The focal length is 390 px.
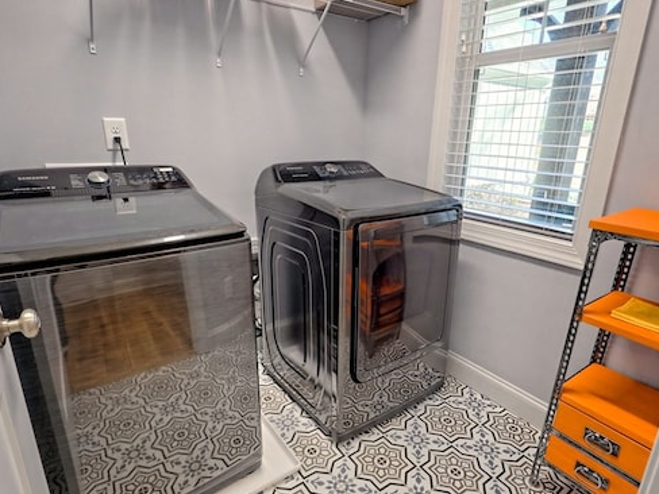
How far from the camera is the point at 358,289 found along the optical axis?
1442mm

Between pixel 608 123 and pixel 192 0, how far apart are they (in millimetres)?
1766

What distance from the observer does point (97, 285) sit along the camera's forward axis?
99 cm

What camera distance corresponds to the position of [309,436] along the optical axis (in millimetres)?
1668

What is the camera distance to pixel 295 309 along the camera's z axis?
178 cm

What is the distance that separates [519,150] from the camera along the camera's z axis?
169cm

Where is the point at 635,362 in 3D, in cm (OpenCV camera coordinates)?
(113, 43, 138)

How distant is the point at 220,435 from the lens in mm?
1308

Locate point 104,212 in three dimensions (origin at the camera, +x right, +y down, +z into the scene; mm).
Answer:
(-712, -107, 1245)

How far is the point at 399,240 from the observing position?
1.53 metres

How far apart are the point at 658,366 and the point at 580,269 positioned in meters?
0.41

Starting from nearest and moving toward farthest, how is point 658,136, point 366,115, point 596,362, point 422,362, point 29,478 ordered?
1. point 29,478
2. point 658,136
3. point 596,362
4. point 422,362
5. point 366,115

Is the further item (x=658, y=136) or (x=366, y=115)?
(x=366, y=115)

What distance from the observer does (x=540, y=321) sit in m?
1.65

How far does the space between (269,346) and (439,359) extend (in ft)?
2.88

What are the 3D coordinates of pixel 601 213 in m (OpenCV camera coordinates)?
(1.00, -0.12, 1.40)

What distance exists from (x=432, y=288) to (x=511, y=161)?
2.20 feet

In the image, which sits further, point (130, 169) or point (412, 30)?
point (412, 30)

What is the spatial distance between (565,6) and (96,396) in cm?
206

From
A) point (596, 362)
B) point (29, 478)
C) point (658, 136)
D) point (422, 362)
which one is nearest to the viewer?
point (29, 478)

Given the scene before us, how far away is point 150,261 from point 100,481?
2.20 ft

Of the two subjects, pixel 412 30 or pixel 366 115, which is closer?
pixel 412 30

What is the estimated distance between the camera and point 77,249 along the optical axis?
0.96 meters
